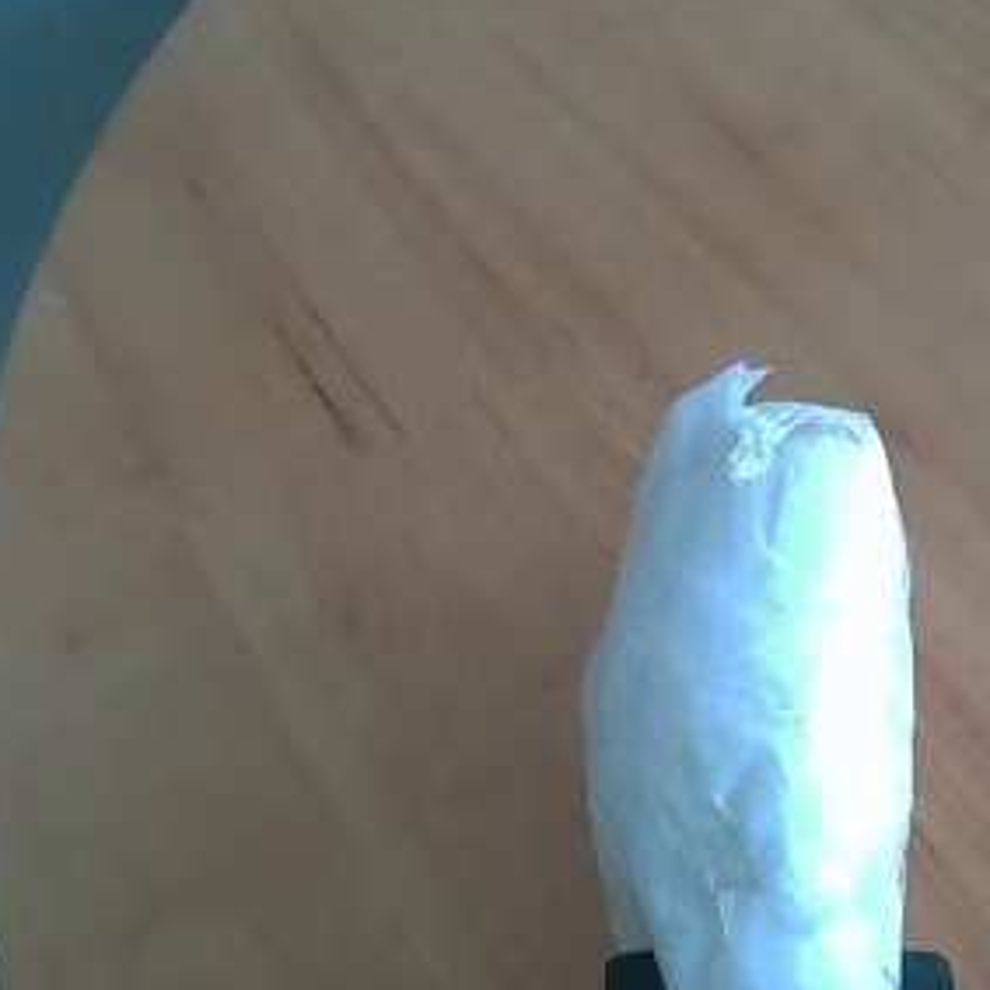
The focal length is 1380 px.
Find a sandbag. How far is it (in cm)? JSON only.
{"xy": [760, 774], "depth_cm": 16.6}
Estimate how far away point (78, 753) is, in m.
0.231
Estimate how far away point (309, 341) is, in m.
0.272
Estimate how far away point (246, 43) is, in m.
0.319
